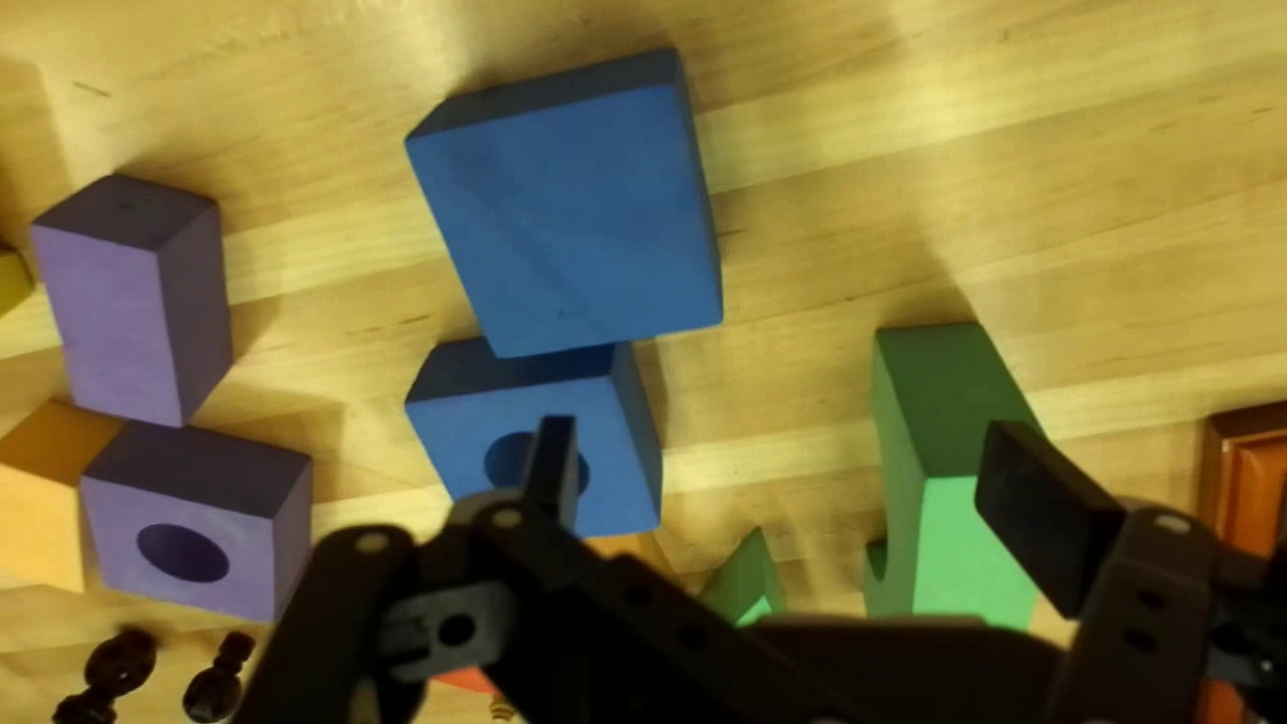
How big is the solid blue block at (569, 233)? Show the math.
Actual span ≈ 7.9 cm
Edge pixels: (538, 79), (592, 345)
Span in pixels = √((592 − 538)² + (345 − 79)²) = 271 px
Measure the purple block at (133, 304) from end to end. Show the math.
Actual span ≈ 8.4 cm
Edge pixels: (120, 176), (145, 419)
Span in pixels = √((145 − 120)² + (419 − 176)²) = 244 px
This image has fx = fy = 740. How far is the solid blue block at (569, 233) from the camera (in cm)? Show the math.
Depth = focal length × actual span / span in pixels = 740 × 7.9 / 271 = 21.6 cm
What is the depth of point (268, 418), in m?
0.308
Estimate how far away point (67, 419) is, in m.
0.307
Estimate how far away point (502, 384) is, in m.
0.250
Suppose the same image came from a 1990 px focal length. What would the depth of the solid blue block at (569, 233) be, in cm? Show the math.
Depth = focal length × actual span / span in pixels = 1990 × 7.9 / 271 = 58.0 cm
